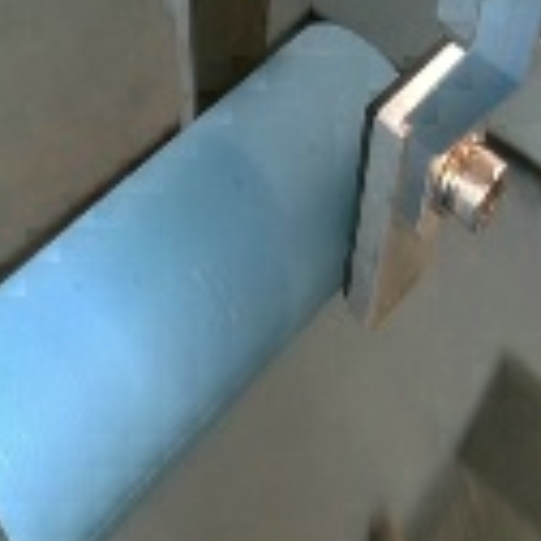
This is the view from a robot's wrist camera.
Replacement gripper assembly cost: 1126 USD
**Need depth of the point near 148,341 from the camera. A rough figure will do.**
122 mm

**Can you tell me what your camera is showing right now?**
It's a close-up of a smooth light-blue cylinder lying diagonally, next to a metal plate with a shiny round fitting sticking out of it, against blurry grey surfaces.

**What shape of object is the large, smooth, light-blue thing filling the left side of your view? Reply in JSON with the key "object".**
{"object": "cylinder"}

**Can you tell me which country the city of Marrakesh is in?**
It's in Morocco

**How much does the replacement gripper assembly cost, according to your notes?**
The replacement gripper assembly costs 1126 USD.

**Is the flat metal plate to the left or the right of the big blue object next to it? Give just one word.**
Right

**What depth would a depth sensor at the camera report for the spot at 405,259? A rough figure will do.**
139 mm

**Depth-wise, which is further back, the spot at 70,165 or the spot at 418,70?**
The spot at 70,165

**depth check: the spot at 208,36 beyond the spot at 487,255? (Y/N)**
N

